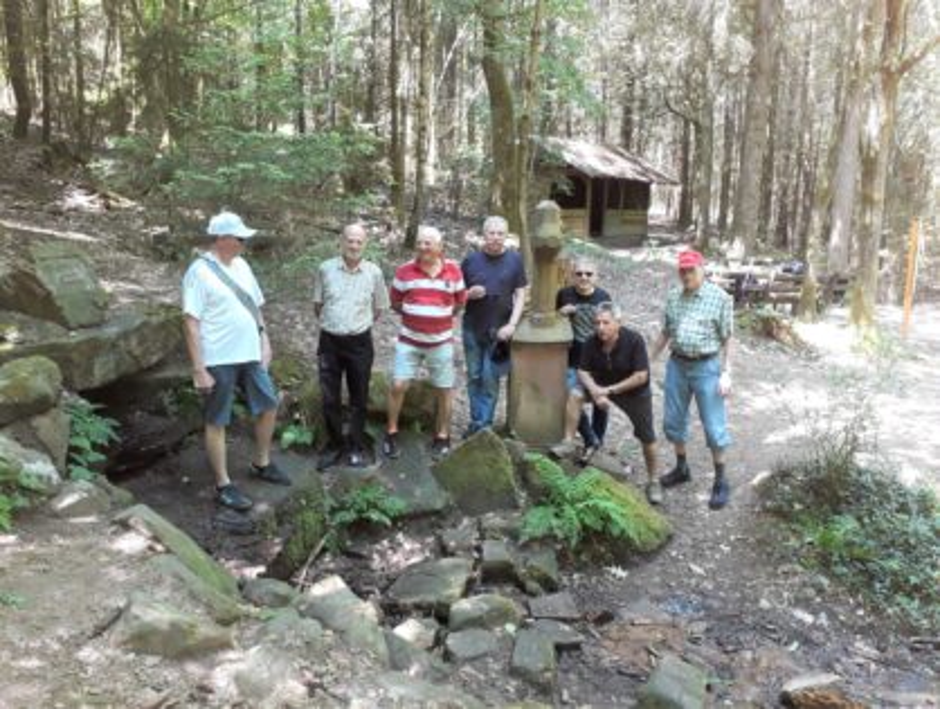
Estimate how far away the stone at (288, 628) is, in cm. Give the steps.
Edges: (260, 632), (323, 634)
Actual size ~ 29.3 cm
Size in the image = sqrt((323 - 260)**2 + (634 - 632)**2) = 63 px
Focal length ~ 730 px
Depth = focal length * actual size / size in the image = 730 * 29.3 / 63 = 339.5 cm
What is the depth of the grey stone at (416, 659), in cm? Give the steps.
Edges: (385, 639), (448, 674)
Actual size ~ 31.6 cm
Size in the image = sqrt((448 - 385)**2 + (674 - 639)**2) = 72 px
Depth = focal length * actual size / size in the image = 730 * 31.6 / 72 = 320.4 cm
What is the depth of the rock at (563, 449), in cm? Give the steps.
Edges: (548, 449), (577, 449)
Actual size ~ 21.3 cm
Size in the image = 577 - 548 = 29 px
Depth = focal length * actual size / size in the image = 730 * 21.3 / 29 = 536.2 cm
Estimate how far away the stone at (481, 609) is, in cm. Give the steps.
Edges: (447, 615), (524, 610)
Actual size ~ 40.5 cm
Size in the image = sqrt((524 - 447)**2 + (615 - 610)**2) = 77 px
Depth = focal length * actual size / size in the image = 730 * 40.5 / 77 = 384.0 cm
